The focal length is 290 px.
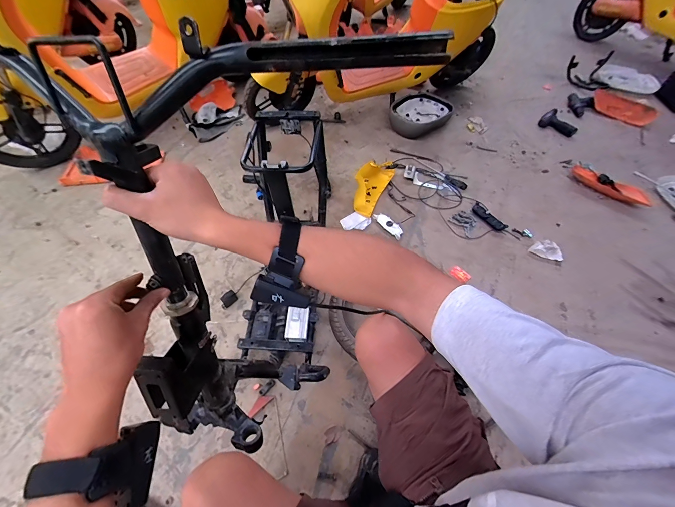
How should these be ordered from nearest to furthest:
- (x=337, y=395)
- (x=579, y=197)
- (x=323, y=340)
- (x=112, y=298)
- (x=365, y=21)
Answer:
(x=112, y=298) → (x=337, y=395) → (x=323, y=340) → (x=579, y=197) → (x=365, y=21)

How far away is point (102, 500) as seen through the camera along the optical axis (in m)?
0.24

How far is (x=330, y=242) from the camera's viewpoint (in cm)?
30.4

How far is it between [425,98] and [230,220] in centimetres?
175.8

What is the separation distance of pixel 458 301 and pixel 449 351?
46 mm

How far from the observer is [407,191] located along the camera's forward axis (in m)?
1.36

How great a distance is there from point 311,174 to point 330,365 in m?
0.86

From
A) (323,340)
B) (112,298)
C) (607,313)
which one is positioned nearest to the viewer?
(112,298)

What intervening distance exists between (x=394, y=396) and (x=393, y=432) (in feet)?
0.20

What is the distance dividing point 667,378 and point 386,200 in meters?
1.15

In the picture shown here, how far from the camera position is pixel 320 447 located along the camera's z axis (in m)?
0.79

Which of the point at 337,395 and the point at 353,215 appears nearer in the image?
the point at 337,395

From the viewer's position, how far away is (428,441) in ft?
1.46

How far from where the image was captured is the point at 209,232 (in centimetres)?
31.3

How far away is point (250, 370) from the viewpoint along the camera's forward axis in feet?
1.92

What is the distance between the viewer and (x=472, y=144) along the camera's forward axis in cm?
164.6

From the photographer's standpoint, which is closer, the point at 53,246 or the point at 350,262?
the point at 350,262

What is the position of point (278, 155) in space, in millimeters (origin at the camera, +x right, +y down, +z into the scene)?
(-312, -522, 1552)

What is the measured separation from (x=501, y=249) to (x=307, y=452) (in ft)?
3.40

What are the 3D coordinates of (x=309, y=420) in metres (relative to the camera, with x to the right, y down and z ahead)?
(-0.080, 0.472, 0.830)

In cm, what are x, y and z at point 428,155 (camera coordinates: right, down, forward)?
(49.4, -53.1, 158.0)

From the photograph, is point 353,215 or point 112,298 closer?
point 112,298

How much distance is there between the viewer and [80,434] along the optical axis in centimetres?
24.2
